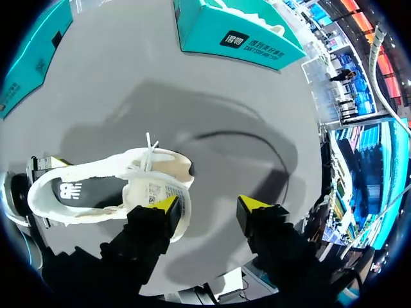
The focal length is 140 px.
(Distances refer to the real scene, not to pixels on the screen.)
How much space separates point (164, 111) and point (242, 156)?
0.192 m

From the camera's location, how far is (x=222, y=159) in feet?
0.923

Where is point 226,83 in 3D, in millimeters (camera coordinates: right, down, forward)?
(43, -156, 300)

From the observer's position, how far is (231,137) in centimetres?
29.4

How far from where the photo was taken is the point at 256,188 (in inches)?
12.40

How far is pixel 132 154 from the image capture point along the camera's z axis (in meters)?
0.198

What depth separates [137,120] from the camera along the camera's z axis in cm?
22.0

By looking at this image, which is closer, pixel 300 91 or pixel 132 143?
pixel 132 143

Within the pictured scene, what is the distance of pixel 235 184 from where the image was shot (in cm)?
29.1

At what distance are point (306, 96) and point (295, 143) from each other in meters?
0.293

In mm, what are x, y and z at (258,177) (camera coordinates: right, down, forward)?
(125, 74, 319)

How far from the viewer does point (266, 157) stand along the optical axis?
33.4 cm

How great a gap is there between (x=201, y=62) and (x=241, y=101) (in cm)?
13.6

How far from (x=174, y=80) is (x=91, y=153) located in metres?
0.219

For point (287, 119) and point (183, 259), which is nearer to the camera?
point (183, 259)

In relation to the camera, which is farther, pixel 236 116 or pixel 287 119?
pixel 287 119

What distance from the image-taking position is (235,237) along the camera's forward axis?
283 mm
